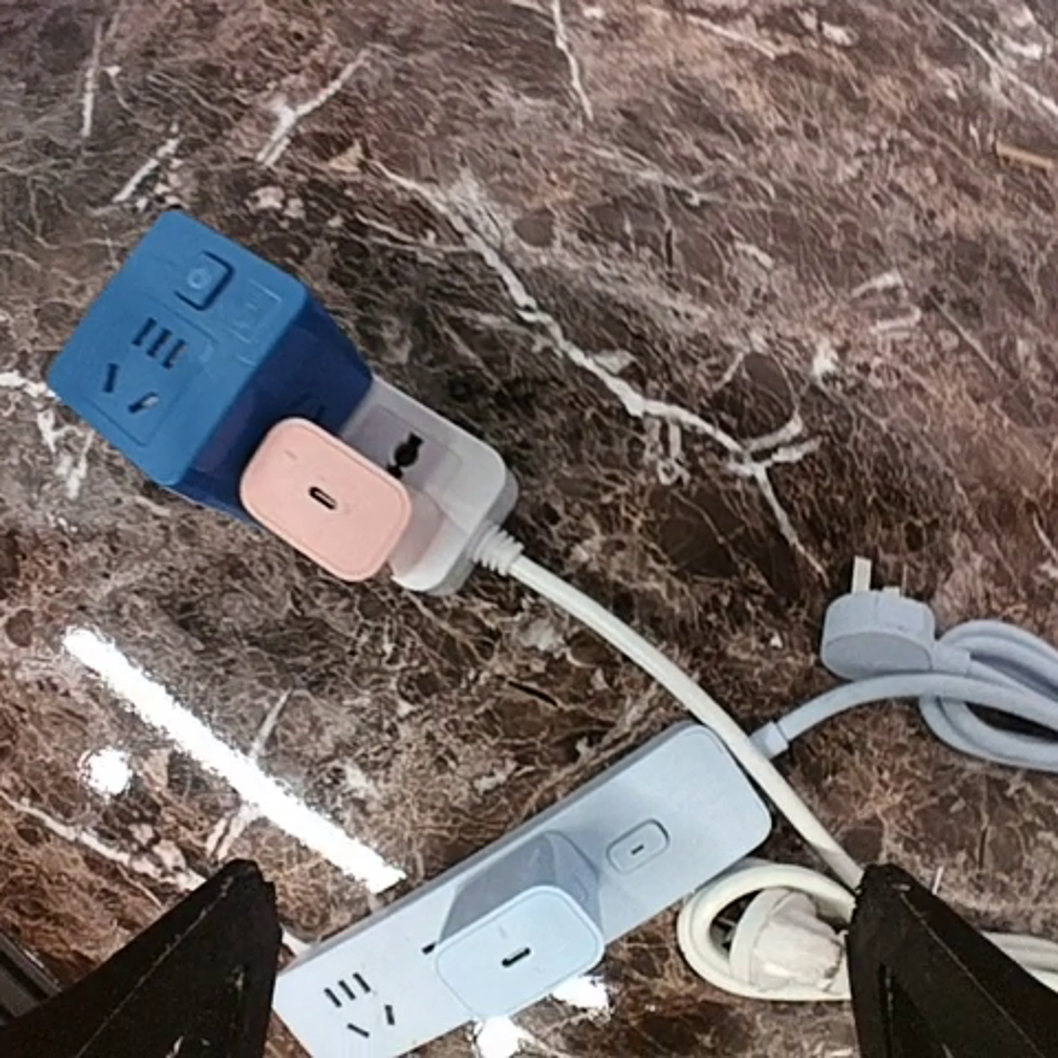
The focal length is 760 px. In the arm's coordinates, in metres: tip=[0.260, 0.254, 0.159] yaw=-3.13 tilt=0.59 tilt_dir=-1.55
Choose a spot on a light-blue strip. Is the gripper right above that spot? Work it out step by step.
Light-blue strip: pixel (686, 799)
Spot straight below the gripper: (571, 754)
Error right in the picture ≈ 0.035 m
Error up in the picture ≈ -0.009 m
Picture right, in the arm's axes = (cos(yaw), sin(yaw)) = (cos(-3.13), sin(-3.13)) = (-1.000, -0.012)
Picture up, in the arm's axes = (-sin(yaw), cos(yaw)) = (0.012, -1.000)
Move = error right × picture right + error up × picture up = 0.035 × (-1.000, -0.012) + (-0.009) × (0.012, -1.000) = (-0.035, 0.009) m
Goal = tip + move = (0.260, 0.254) + (-0.035, 0.009) = (0.225, 0.263) m
Distance to move = √((-0.035)² + 0.009²) = 0.036 m
Lined up (within 0.02 m)? 0.036 ≥ 0.02, so no
